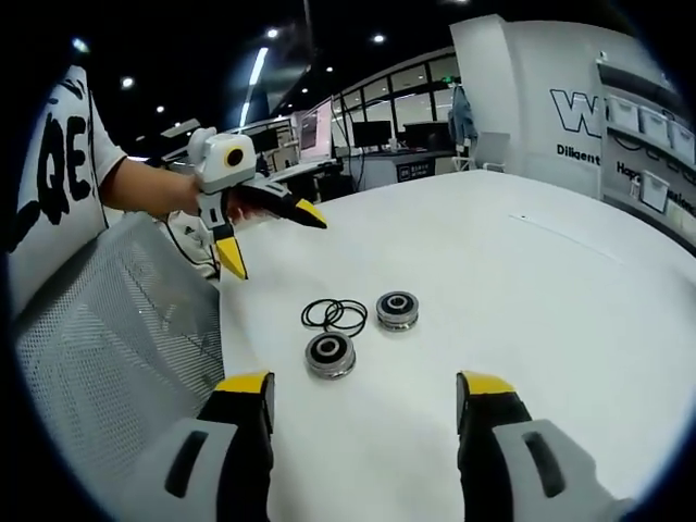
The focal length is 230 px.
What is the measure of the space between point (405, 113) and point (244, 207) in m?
4.228

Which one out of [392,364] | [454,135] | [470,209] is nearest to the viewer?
[392,364]

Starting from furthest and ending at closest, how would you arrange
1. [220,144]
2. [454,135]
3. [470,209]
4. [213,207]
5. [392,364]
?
[454,135] → [470,209] → [213,207] → [220,144] → [392,364]

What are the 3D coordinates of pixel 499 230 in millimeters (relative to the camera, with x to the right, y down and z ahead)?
(262, -68, 365)

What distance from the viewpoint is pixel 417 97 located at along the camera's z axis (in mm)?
3032

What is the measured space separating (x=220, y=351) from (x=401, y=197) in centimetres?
56.7

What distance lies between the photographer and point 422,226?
1.371ft

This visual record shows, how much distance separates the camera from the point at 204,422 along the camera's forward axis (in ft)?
0.176

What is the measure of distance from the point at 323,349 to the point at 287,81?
0.838 metres

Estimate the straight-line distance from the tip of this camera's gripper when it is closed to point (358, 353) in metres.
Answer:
0.071

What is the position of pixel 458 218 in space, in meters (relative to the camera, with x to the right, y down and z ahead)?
(0.207, -0.101, 0.437)

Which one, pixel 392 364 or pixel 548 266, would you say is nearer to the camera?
pixel 392 364

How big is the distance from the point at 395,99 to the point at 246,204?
14.414 ft

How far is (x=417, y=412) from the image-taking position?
0.137 metres

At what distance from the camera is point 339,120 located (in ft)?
13.637

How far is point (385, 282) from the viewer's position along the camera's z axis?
0.284 meters

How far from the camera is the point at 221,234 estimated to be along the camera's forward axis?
21.7 cm

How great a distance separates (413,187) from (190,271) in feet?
2.172

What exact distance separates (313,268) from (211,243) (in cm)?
15.9

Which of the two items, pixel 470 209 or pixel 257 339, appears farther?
pixel 470 209

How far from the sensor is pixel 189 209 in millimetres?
252

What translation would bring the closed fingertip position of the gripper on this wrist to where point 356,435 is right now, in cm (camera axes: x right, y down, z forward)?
(-0.5, 5.5, 0.3)

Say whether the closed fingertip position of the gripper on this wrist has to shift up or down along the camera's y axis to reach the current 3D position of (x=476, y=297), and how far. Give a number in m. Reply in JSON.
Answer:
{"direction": "up", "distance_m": 0.028}

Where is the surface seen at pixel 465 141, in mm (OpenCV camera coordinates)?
(1129, -1309, 1966)

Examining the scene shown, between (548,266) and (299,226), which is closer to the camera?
(548,266)

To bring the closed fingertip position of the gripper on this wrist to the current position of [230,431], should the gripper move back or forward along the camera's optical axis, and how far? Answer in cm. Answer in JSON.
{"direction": "back", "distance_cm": 7.3}

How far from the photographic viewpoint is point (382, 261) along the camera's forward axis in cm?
32.9
